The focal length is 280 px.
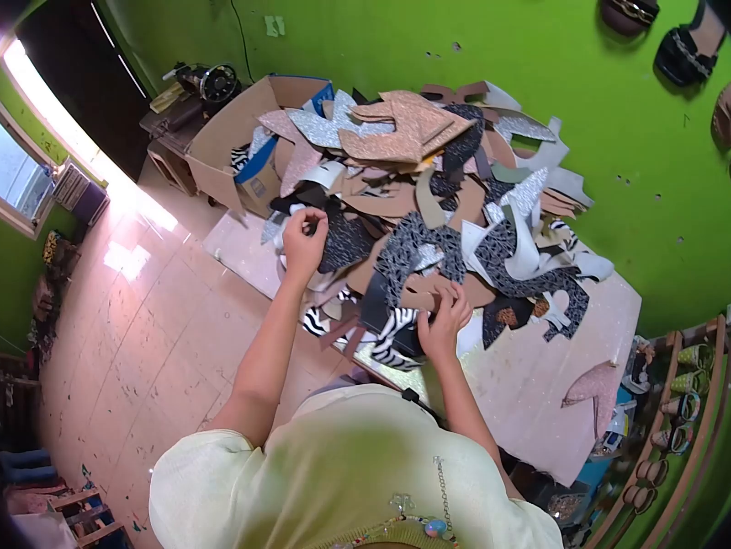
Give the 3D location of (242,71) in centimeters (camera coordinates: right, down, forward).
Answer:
(-53.8, -87.4, 89.4)

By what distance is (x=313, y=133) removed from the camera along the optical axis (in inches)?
23.18

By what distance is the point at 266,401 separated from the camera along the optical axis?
1.105 feet

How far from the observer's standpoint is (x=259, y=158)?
518mm

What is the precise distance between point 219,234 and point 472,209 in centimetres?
62.2

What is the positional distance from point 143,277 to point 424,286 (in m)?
1.794

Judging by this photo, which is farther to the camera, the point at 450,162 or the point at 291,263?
the point at 450,162

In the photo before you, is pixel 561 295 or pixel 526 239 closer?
pixel 526 239

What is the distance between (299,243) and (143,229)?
1.954 meters

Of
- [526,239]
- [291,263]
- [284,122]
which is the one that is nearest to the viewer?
[291,263]

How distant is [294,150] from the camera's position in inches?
22.49

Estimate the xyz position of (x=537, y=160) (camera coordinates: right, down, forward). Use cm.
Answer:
(39.7, -26.1, 52.3)

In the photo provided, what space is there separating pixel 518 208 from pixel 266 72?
1.046 meters

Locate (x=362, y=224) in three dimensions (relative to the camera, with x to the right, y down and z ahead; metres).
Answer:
(-0.006, -0.096, 0.534)

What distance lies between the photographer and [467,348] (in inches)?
22.46

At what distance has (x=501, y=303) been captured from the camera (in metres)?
0.584

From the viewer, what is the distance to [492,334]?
57.6 cm

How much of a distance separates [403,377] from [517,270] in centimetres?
31.6

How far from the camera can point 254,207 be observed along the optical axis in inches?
24.13

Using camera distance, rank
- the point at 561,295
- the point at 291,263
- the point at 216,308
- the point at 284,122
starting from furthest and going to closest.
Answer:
the point at 216,308 → the point at 561,295 → the point at 284,122 → the point at 291,263

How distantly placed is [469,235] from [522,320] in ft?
0.809

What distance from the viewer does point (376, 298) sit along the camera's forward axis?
52.8 centimetres

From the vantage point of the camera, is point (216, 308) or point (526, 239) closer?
point (526, 239)
